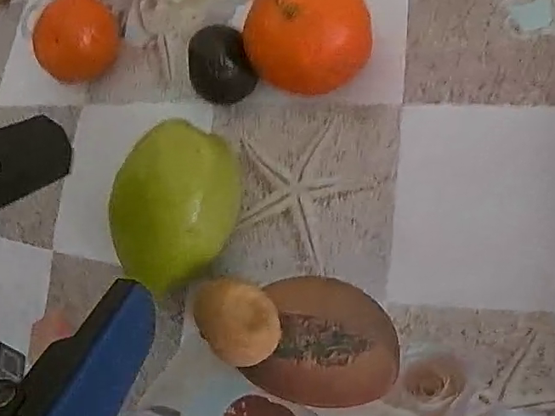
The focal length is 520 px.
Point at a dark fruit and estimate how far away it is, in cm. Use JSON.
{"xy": [221, 72], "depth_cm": 16.3}
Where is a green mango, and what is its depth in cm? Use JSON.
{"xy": [174, 202], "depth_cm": 13.7}
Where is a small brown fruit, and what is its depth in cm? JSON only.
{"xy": [235, 317], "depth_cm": 13.4}
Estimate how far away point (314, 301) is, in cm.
15.1
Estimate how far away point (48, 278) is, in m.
0.18
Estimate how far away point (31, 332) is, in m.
0.17
